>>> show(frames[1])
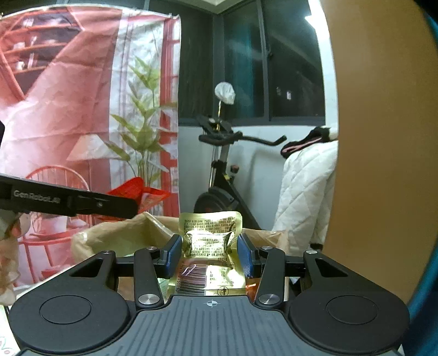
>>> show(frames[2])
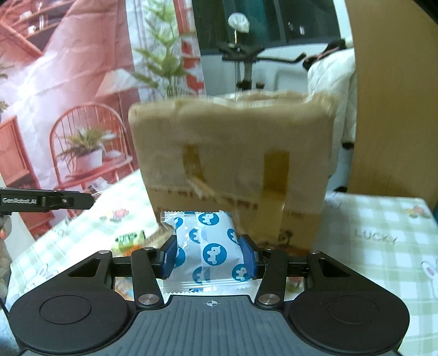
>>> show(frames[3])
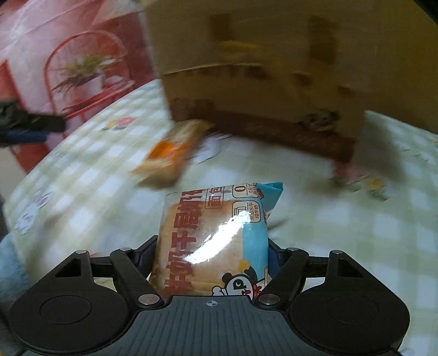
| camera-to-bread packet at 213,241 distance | 10.8 centimeters |
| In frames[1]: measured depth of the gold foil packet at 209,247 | 13.8 centimeters |
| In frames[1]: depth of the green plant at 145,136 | 102.4 centimeters |
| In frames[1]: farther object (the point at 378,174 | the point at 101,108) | the point at 101,108 |
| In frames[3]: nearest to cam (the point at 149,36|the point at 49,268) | the point at 49,268 |
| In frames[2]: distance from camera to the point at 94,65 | 73.5 centimeters |
